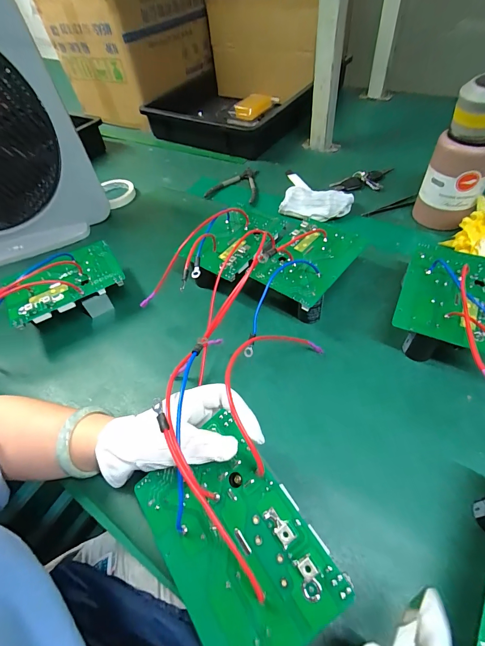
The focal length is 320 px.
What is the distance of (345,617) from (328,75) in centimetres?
84.1

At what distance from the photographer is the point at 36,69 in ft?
1.406

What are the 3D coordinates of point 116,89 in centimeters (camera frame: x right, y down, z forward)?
(-33.3, -61.8, 83.6)

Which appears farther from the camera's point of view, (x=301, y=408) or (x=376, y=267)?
(x=376, y=267)

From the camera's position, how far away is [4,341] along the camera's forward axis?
44.8cm

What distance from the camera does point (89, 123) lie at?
2.539 feet

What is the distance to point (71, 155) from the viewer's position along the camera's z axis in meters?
0.552

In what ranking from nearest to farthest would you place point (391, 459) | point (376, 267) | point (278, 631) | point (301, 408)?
point (278, 631) → point (391, 459) → point (301, 408) → point (376, 267)

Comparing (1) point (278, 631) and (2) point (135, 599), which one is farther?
(2) point (135, 599)

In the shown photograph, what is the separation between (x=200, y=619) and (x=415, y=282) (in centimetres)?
41.0

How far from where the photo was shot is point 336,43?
1.972ft

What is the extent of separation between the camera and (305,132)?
30.57 inches

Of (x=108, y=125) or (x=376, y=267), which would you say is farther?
(x=108, y=125)

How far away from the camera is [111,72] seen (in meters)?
0.789

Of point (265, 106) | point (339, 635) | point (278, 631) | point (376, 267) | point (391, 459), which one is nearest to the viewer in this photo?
point (278, 631)

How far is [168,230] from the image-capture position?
0.603 meters

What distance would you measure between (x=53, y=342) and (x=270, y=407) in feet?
1.062

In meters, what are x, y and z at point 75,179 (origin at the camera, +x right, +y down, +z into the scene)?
(-0.310, -0.267, 0.588)

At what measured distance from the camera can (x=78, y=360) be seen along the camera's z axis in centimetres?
44.4

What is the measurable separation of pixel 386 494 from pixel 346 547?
0.218 ft

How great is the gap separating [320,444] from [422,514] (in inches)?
4.26

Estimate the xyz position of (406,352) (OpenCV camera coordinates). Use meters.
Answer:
(0.209, 0.038, 0.404)
